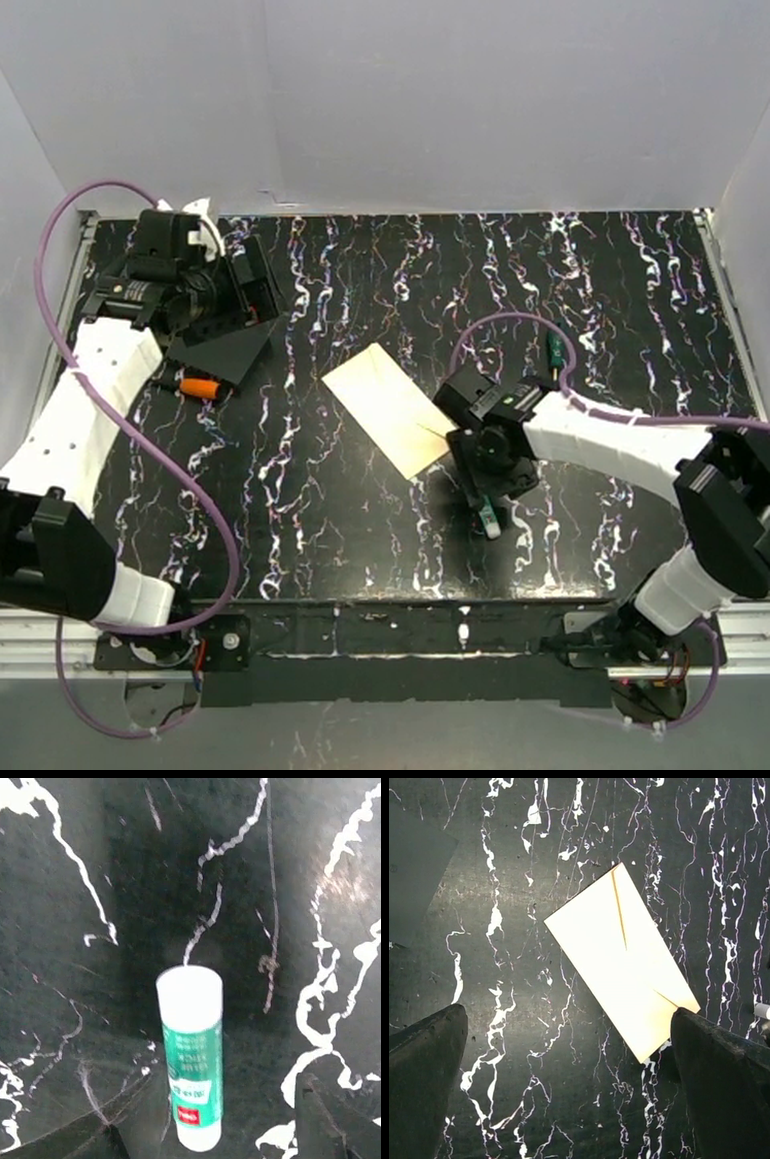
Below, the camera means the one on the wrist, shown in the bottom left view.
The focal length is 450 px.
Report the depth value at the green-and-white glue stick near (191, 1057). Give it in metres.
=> It's about 0.144 metres away.
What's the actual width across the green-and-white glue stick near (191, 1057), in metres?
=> About 0.018 metres across.
